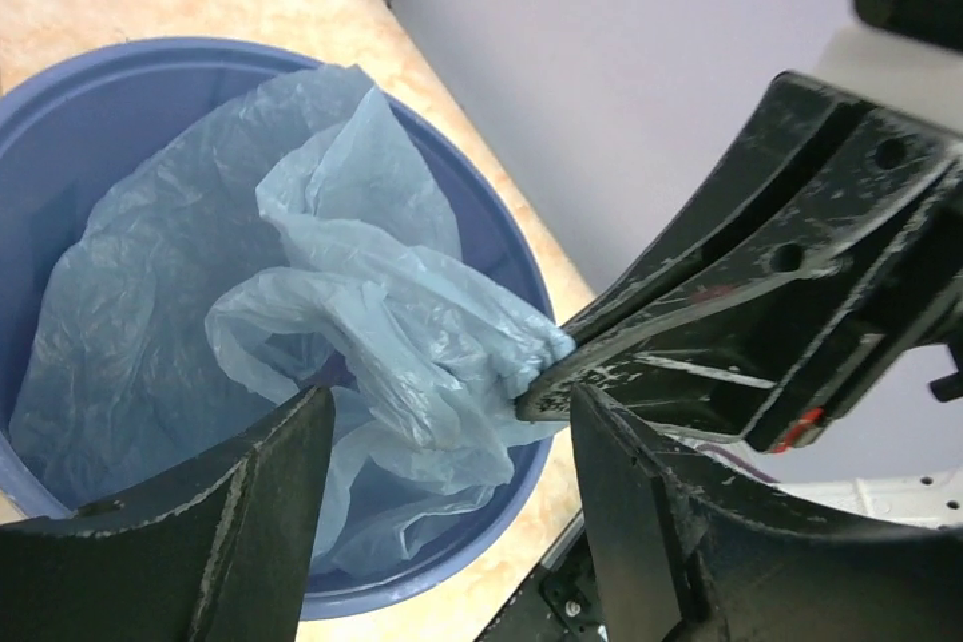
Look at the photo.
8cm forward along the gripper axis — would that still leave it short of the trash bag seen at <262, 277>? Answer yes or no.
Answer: No
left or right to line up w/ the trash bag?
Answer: Left
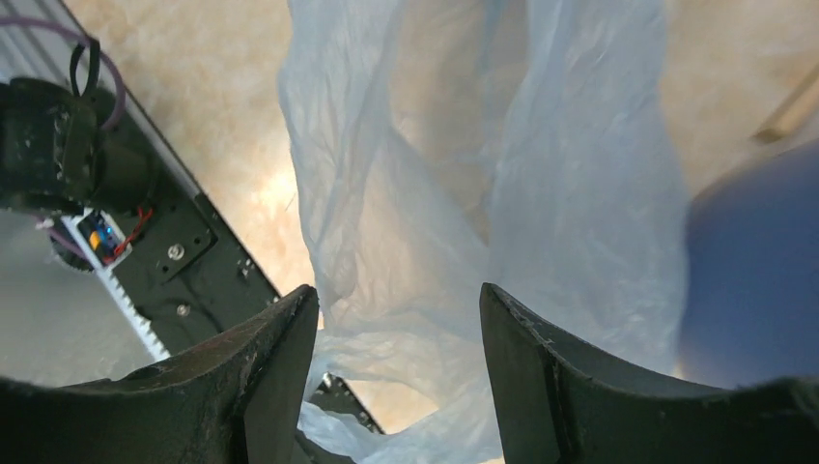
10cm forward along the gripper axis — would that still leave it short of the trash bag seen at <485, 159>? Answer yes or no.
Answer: Yes
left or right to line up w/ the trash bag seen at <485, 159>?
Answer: Right
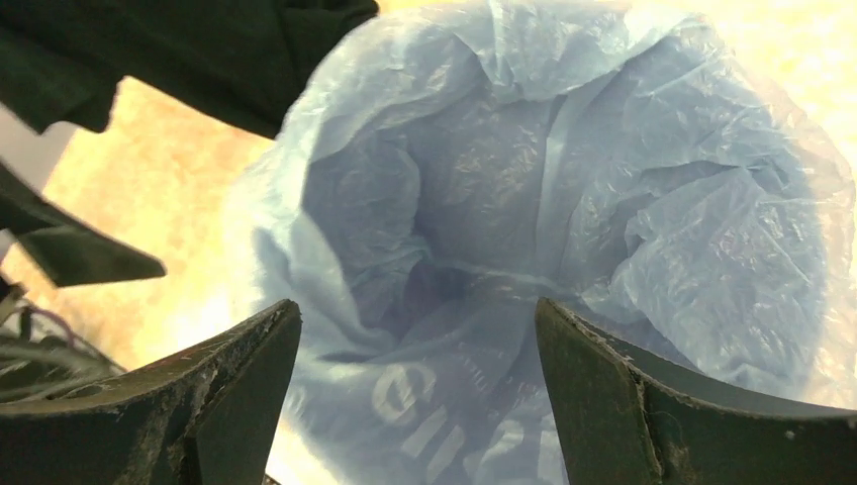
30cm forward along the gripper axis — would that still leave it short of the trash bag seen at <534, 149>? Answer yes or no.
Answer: No
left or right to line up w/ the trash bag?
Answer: Right
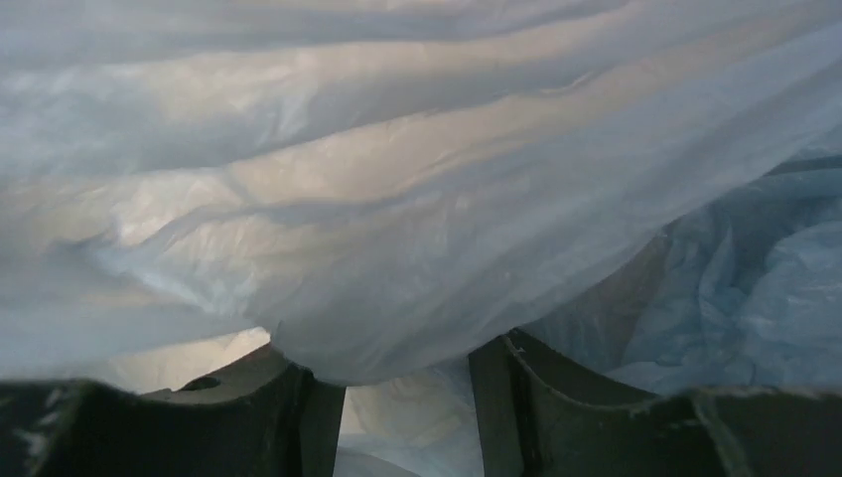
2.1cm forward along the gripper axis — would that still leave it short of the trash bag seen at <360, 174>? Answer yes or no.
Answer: Yes
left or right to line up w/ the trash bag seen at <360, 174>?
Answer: Left
